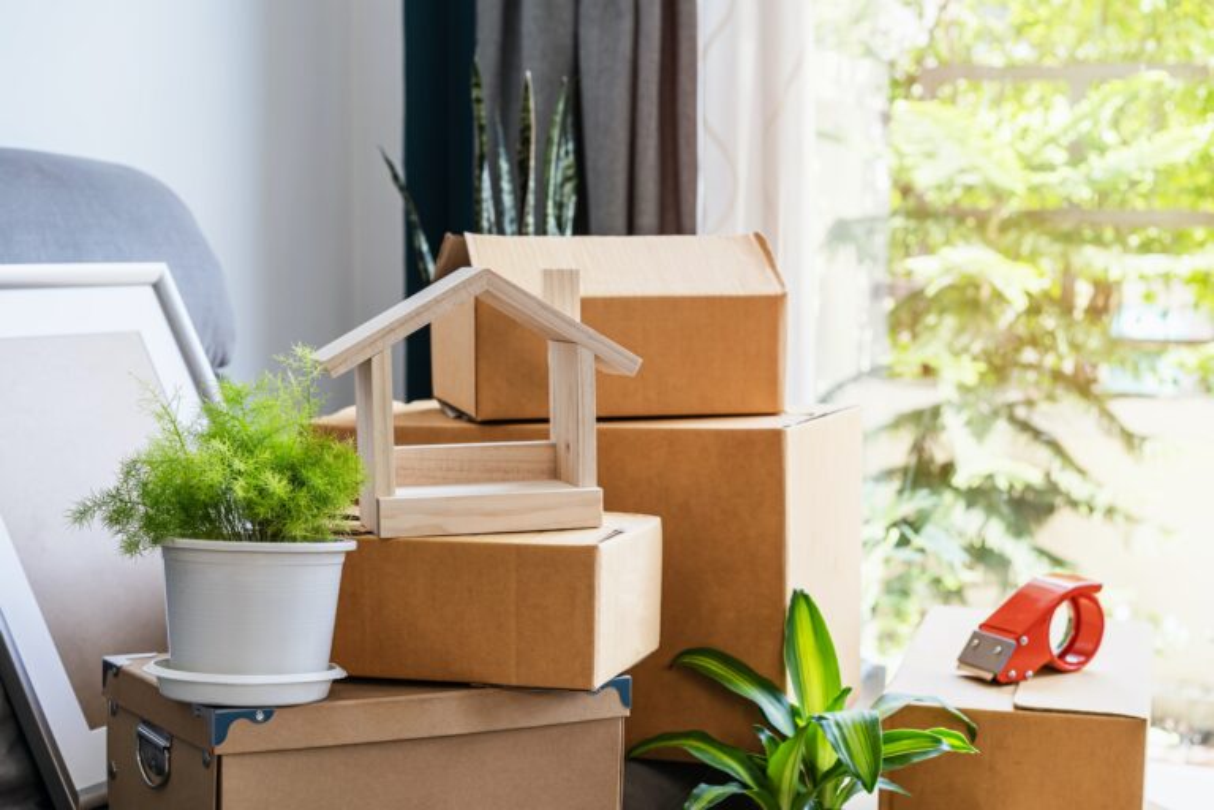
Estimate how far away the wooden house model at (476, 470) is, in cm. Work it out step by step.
Edges: (313, 357), (641, 359)
True size ~ 27.1 cm
Size in pixels = sqrt((641 - 313)**2 + (359 - 357)**2) = 328 px
Focal length ~ 3150 px
Distance from the camera = focal length * true size / size in pixels = 3150 * 27.1 / 328 = 260.3 cm
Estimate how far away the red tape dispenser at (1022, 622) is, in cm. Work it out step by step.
Edges: (957, 658), (1105, 630)
True size ~ 13.6 cm
Size in pixels = sqrt((1105 - 957)**2 + (658 - 630)**2) = 151 px
Distance from the camera = focal length * true size / size in pixels = 3150 * 13.6 / 151 = 283.7 cm
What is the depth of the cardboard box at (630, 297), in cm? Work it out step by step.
Edges: (431, 328), (787, 328)
True size ~ 32.0 cm
Size in pixels = 787 - 431 = 356 px
Distance from the camera = focal length * true size / size in pixels = 3150 * 32.0 / 356 = 283.1 cm
